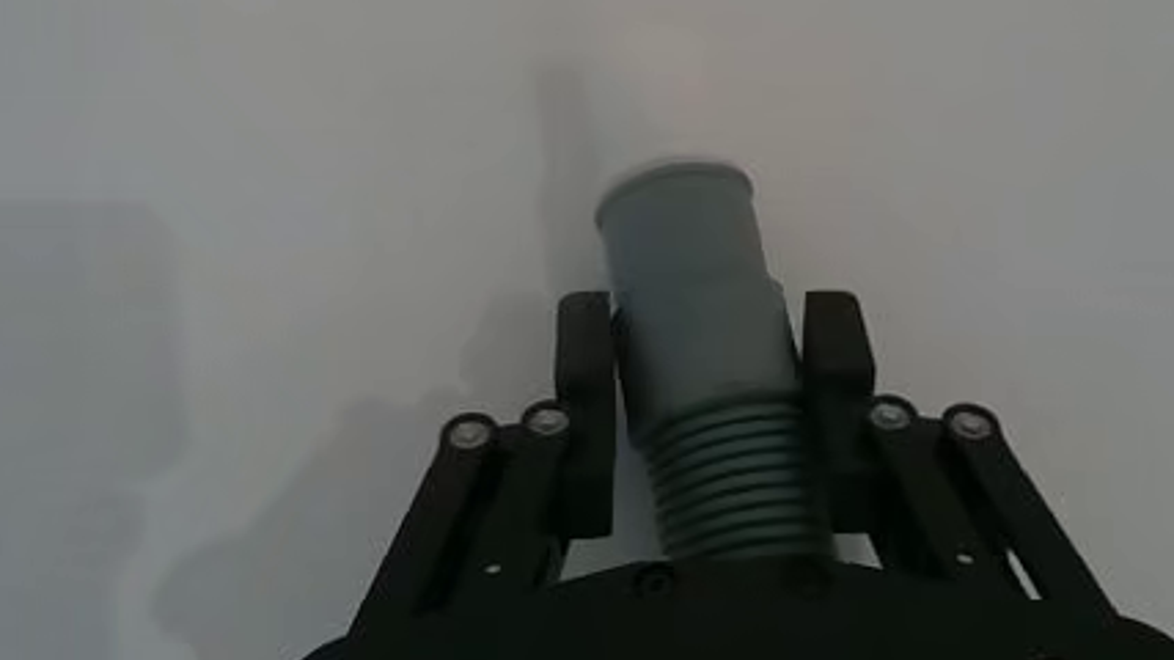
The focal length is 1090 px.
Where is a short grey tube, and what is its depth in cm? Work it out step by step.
Location: (713, 383)
Endpoints: (626, 382), (793, 350)
Size in the image = √((793 - 626)² + (382 - 350)²) = 170 px
Real size ≈ 2.5 cm
Distance = focal length · real size / size in the image = 1090 · 2.5 / 170 = 16.0 cm
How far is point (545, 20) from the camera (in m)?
0.216
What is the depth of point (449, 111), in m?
0.209
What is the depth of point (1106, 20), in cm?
21.1
